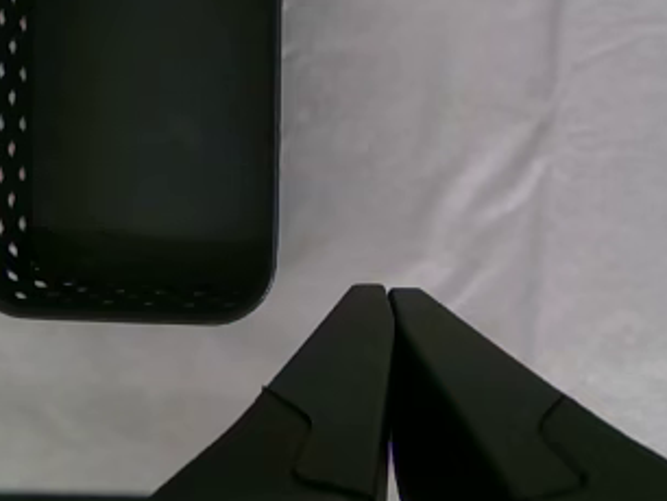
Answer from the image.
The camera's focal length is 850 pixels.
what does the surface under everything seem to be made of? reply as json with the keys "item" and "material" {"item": "surface covering", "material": "fabric"}
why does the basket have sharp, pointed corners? it doesn't, its visible corners are rounded
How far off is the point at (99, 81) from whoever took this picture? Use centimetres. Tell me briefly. The depth is 41.3 centimetres.
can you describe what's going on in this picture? a black basket with small holes in its sides sits at the upper left on a pale, wrinkled cloth. the dark gripper fingers reach in from the bottom with their tips close together. the rest of the cloth looks clear.
